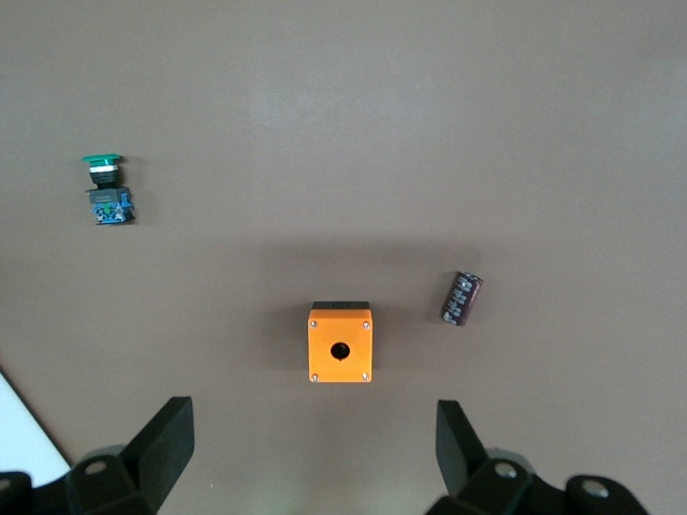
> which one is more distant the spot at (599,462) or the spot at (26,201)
The spot at (599,462) lies farther out.
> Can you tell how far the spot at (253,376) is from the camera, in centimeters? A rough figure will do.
It's roughly 55 centimeters from the lens.
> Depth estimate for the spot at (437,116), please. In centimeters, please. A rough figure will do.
Around 47 centimeters.
